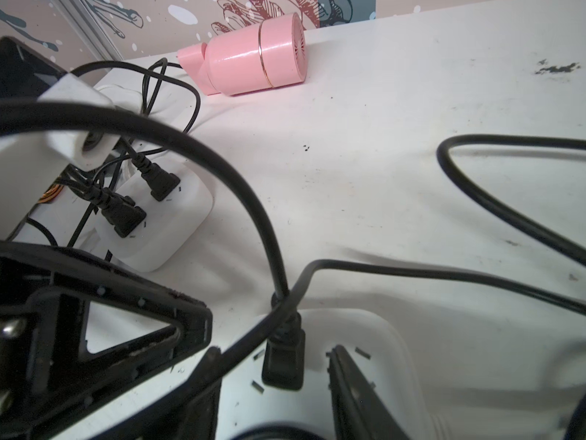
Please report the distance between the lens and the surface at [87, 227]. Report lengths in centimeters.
Its depth is about 26.8 centimeters.
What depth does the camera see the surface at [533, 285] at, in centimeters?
Approximately 14.9 centimeters.
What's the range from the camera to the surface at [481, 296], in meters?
The depth is 0.152 meters.
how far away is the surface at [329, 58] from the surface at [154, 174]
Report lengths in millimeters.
That's roughly 265 millimeters.
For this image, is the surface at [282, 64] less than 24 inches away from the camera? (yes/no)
yes
